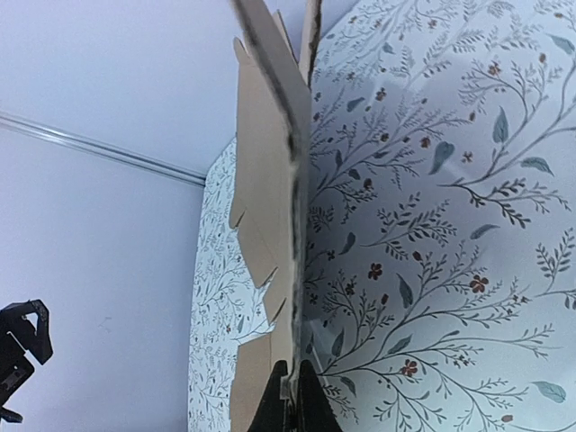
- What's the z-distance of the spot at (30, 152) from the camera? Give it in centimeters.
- Roughly 62.0 cm from the viewpoint.
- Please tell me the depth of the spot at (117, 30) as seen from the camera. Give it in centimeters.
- That's 44.5 cm.
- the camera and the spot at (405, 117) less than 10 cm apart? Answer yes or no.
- No
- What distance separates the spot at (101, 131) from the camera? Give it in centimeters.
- About 69.9 cm from the camera.
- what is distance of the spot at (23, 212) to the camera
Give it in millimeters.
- It's about 568 mm away.
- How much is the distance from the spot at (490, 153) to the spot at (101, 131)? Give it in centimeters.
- roughly 84.7 cm
